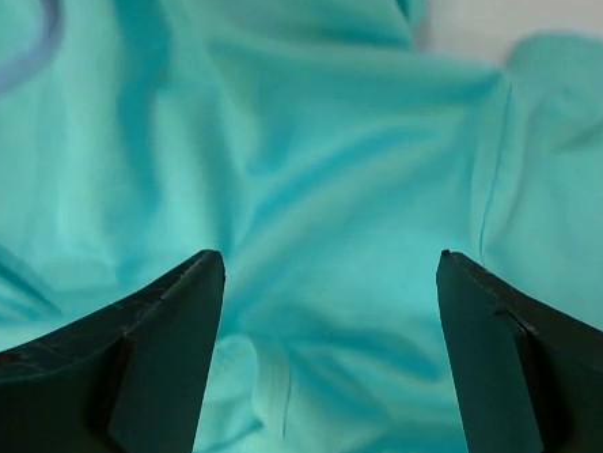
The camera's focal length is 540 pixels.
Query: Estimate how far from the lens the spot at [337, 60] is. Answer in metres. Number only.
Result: 0.214
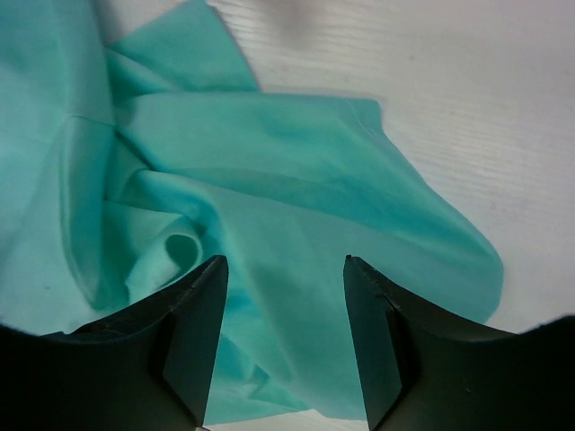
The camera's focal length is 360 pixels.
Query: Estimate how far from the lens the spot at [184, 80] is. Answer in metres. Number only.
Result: 0.211
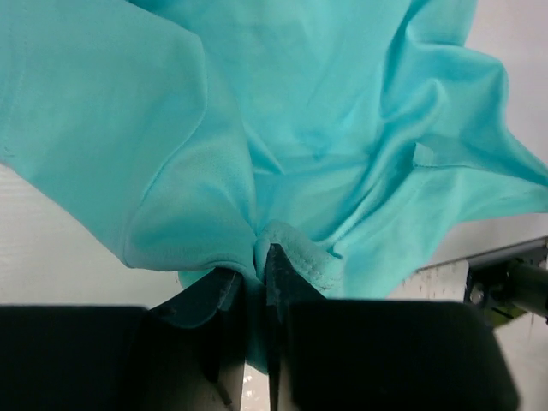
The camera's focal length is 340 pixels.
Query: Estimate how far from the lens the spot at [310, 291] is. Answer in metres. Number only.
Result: 0.090
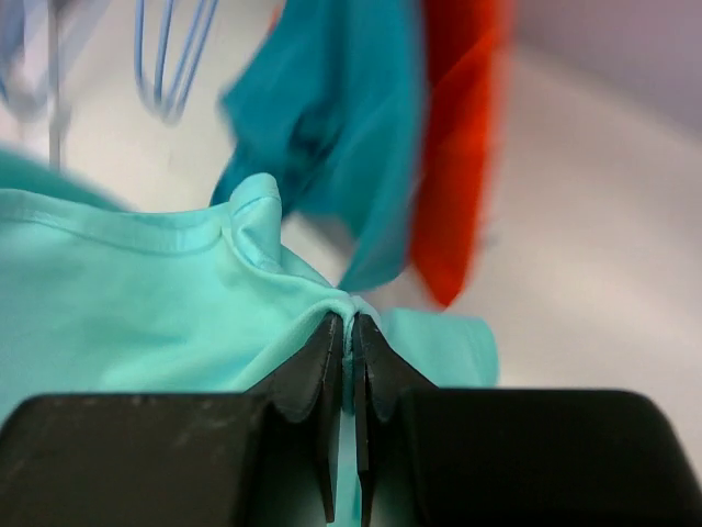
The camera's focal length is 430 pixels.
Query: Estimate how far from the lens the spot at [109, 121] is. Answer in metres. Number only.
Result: 0.553
